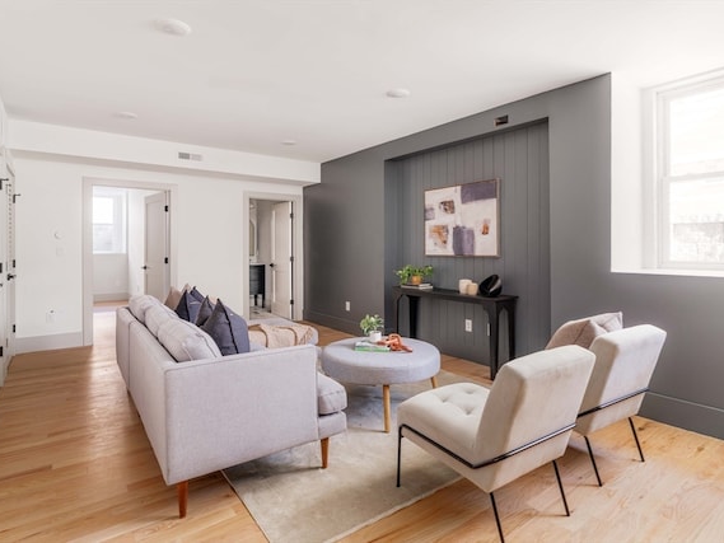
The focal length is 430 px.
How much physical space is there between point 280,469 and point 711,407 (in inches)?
107

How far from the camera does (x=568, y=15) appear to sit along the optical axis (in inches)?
94.0

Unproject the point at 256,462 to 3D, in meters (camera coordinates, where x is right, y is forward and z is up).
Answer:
(-0.58, 2.39, -1.06)

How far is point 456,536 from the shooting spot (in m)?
1.78

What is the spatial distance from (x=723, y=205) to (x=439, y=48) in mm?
2259

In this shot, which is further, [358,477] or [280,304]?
[280,304]

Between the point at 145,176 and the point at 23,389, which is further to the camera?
the point at 145,176

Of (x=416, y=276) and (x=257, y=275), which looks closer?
(x=416, y=276)

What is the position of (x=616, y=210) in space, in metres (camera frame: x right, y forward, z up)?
(1.89, 3.15, 0.45)

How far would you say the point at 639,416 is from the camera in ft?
9.97

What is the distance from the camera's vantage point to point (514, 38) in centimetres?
267

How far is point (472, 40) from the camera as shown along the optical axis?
2700mm

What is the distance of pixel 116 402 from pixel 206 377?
79.4 inches

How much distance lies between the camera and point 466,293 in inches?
166

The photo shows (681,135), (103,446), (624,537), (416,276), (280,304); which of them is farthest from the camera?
(280,304)

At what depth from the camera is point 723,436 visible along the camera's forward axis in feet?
8.66

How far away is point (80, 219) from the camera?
525cm

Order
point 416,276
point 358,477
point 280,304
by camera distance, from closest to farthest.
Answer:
point 358,477, point 416,276, point 280,304

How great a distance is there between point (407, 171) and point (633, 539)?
4.33 m

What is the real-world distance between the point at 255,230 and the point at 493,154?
5577 mm

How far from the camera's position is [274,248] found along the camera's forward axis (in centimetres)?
764

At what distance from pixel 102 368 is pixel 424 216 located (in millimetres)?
3755

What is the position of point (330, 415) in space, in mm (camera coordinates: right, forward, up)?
(-167, 2272, -759)
